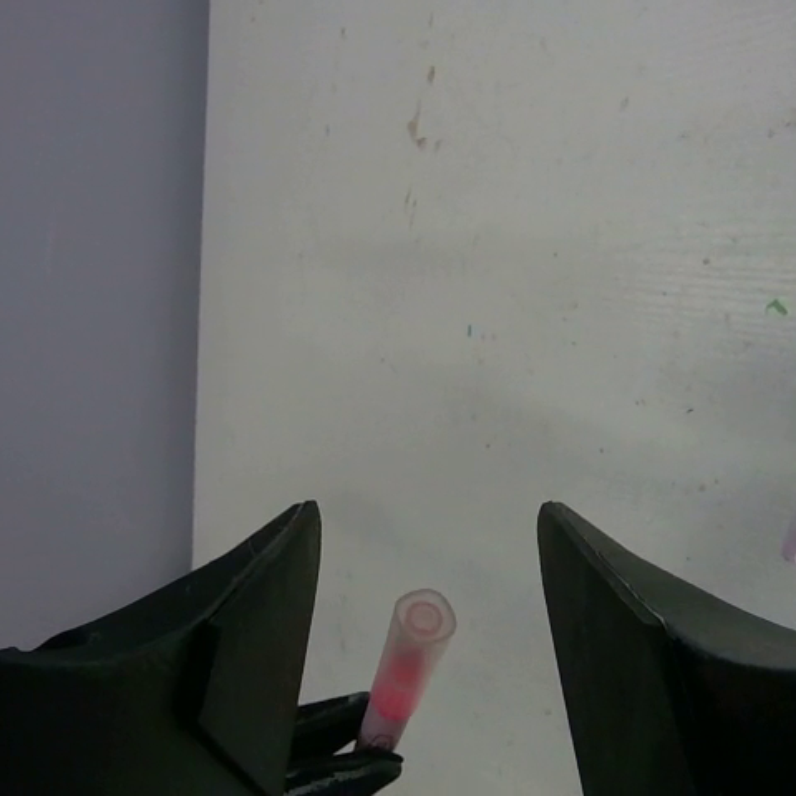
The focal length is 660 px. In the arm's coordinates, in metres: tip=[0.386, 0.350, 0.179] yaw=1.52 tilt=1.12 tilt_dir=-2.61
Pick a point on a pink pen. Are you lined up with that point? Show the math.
Pink pen: at (423, 626)
Where the gripper would land, going straight down: (738, 446)
Offset right in the picture ≈ 0.006 m (measured parallel to the ground, though from here the point appears left of the landing spot)
Offset up in the picture ≈ -0.030 m
Picture right, in the arm's axes = (cos(yaw), sin(yaw)) = (cos(1.52), sin(1.52)) = (0.051, 0.999)
Picture up, in the arm's axes = (-sin(yaw), cos(yaw)) = (-0.999, 0.051)
Move = offset right × picture right + offset up × picture up = 0.006 × (0.051, 0.999) + (-0.030) × (-0.999, 0.051) = (0.030, 0.004) m
Goal = tip + move = (0.386, 0.350) + (0.030, 0.004) = (0.416, 0.354) m
Distance to move = √(0.030² + 0.004²) = 0.030 m
Lined up (within 0.02 m)? 0.030 ≥ 0.02, so no
